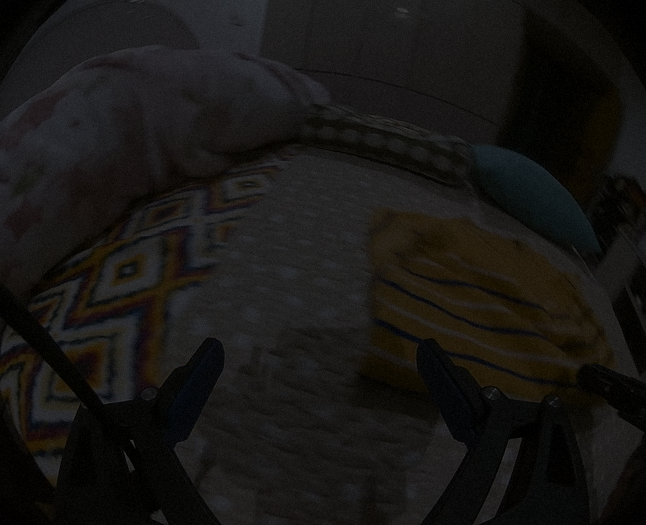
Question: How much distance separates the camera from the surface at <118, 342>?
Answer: Approx. 15.6 centimetres

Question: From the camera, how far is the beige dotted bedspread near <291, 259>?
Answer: Approx. 25.3 centimetres

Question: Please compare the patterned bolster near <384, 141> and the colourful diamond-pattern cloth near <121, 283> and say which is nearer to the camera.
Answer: The colourful diamond-pattern cloth

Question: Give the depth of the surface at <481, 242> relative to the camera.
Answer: Approx. 32.3 centimetres

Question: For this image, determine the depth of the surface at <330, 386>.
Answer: Approx. 16.5 centimetres

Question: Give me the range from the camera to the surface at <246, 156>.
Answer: Approx. 48.2 centimetres

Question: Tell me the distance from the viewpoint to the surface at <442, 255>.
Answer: Approx. 25.5 centimetres

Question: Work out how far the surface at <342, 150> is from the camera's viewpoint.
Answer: Approx. 52.2 centimetres

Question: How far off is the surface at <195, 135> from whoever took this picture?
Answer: Approx. 28.6 centimetres

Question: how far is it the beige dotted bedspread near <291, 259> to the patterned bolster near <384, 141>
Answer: Approx. 38.2 centimetres

